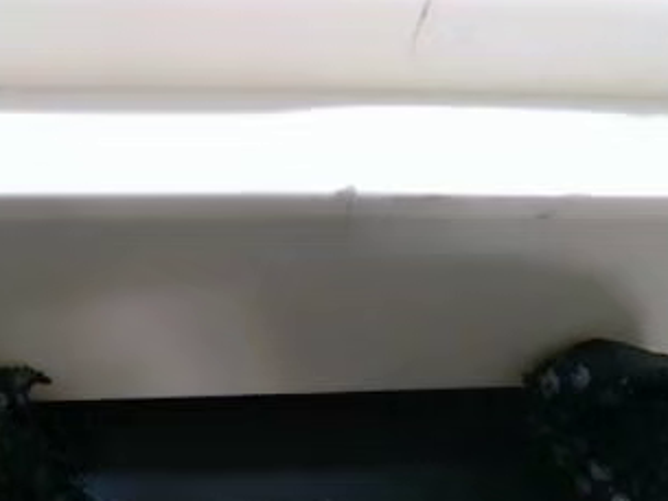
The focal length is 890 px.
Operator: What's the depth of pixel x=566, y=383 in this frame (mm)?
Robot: Approximately 95 millimeters
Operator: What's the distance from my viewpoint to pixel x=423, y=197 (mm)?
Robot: Approximately 69 millimeters
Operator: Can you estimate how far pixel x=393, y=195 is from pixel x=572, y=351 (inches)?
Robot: Approximately 1.4 inches
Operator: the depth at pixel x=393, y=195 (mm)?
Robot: Approximately 69 millimeters
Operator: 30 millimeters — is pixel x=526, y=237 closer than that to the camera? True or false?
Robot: False
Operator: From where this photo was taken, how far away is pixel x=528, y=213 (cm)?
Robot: Approximately 7.4 centimeters
